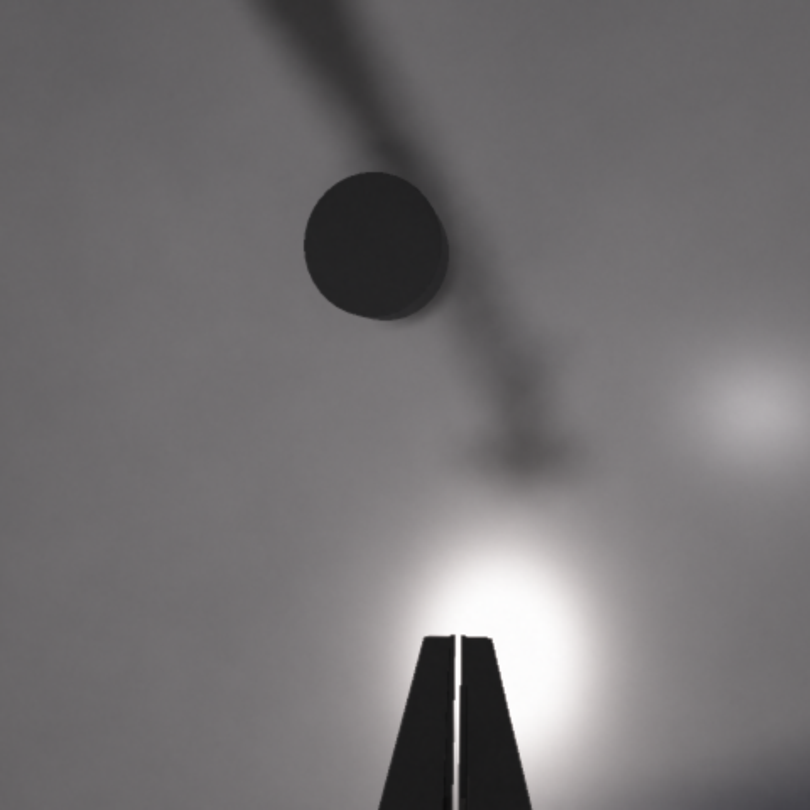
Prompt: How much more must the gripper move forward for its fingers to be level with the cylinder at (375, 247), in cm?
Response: 11.9 cm

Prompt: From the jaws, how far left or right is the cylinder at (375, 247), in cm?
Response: 3.6 cm left

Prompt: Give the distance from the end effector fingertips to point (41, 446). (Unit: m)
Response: 0.263 m

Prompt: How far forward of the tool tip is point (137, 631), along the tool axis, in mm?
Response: 123 mm

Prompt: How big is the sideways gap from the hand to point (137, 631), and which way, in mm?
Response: 169 mm left

